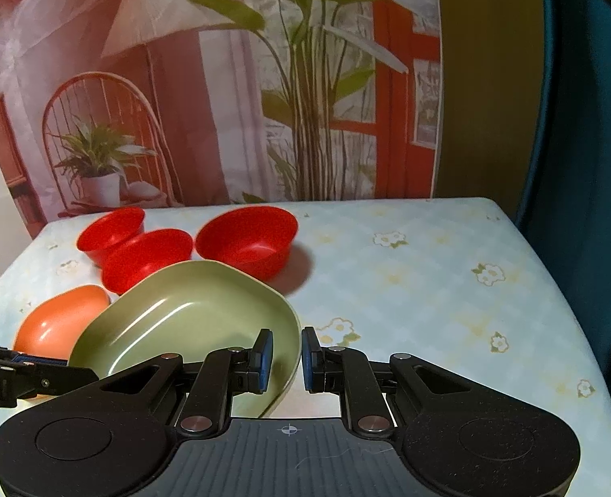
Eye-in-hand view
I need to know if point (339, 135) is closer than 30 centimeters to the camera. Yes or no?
no
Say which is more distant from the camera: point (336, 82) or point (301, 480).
Point (336, 82) is the more distant one.
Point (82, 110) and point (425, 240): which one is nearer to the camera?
The nearer one is point (425, 240).
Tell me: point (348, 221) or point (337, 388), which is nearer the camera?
Point (337, 388) sits closer.
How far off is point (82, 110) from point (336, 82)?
Approximately 54.7 centimeters.
